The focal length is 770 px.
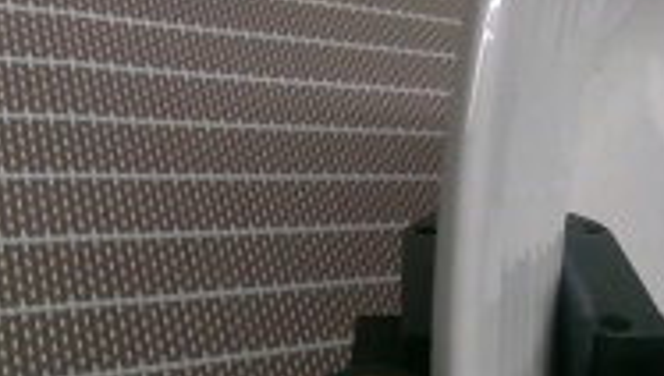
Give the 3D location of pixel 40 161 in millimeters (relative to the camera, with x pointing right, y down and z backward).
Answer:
(-52, -4, -148)

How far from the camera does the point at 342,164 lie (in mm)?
177

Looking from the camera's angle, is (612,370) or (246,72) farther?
(246,72)

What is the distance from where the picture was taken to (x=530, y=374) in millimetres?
78

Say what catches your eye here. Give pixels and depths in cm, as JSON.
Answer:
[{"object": "plate", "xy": [662, 161], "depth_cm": 16.0}]

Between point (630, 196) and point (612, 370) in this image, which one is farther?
point (630, 196)

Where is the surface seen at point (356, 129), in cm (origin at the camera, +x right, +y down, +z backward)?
(0.6, -1.3, -18.5)

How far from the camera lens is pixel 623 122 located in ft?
0.51

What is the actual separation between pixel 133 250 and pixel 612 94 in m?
0.10

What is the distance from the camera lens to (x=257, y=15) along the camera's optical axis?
191 mm

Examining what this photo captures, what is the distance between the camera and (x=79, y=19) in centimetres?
16.8

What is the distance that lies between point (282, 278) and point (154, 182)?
3.1 centimetres

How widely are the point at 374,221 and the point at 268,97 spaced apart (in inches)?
1.44

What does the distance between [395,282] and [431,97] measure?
0.190 feet

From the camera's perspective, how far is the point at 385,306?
0.531ft

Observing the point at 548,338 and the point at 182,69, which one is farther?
the point at 182,69

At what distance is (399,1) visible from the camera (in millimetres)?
217

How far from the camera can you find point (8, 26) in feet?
0.53
